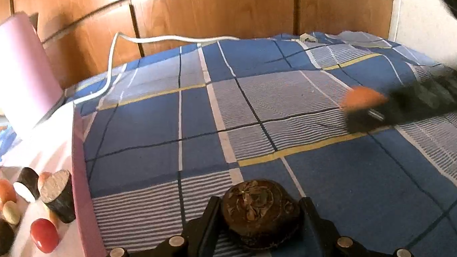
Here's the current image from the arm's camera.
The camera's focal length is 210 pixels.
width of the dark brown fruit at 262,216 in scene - 3.6 cm
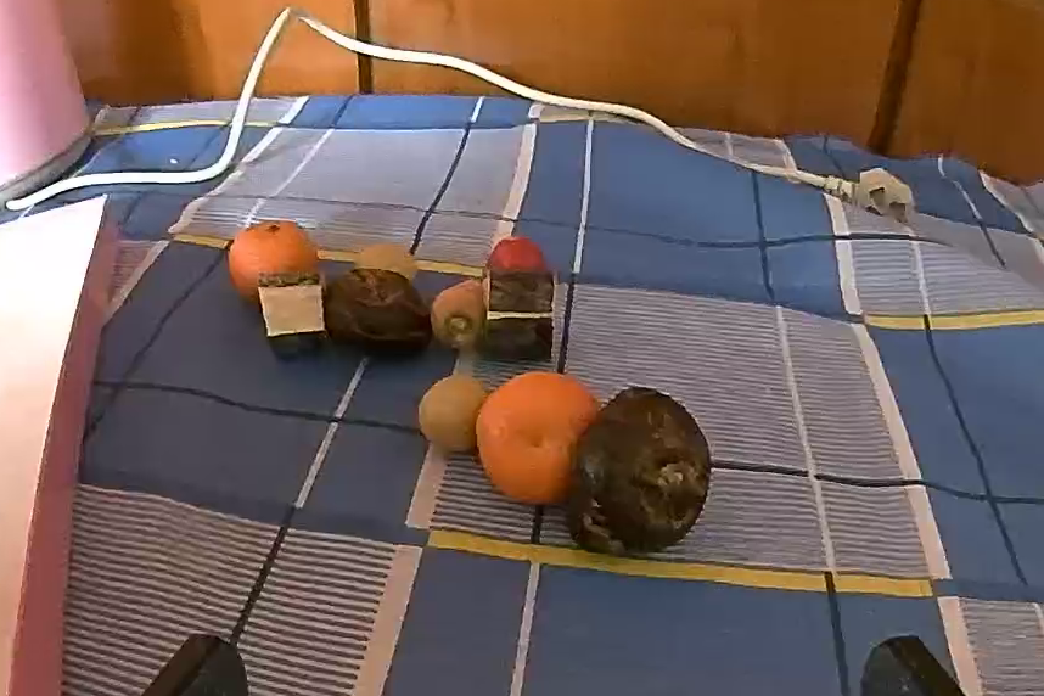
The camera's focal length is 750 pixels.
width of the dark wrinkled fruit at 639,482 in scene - 4.1 cm
